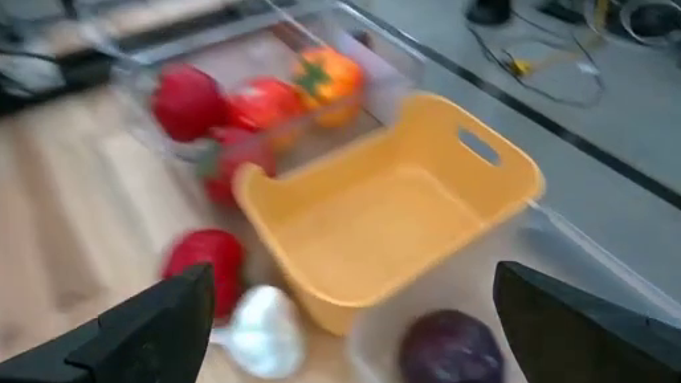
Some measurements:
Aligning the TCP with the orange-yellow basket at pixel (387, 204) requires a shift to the right.
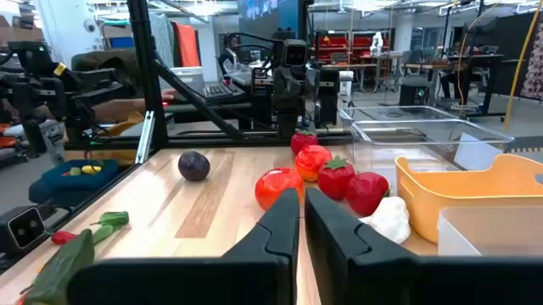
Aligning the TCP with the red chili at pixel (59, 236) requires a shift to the left.
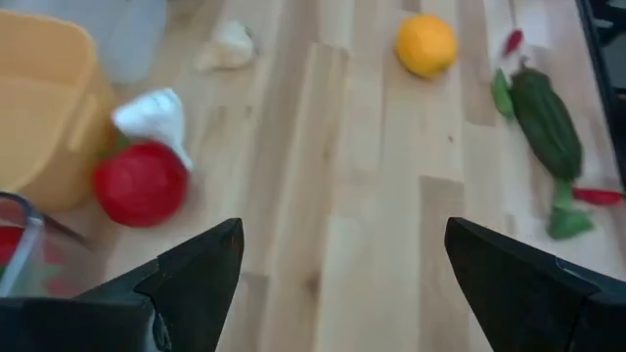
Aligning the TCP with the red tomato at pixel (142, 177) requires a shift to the left.
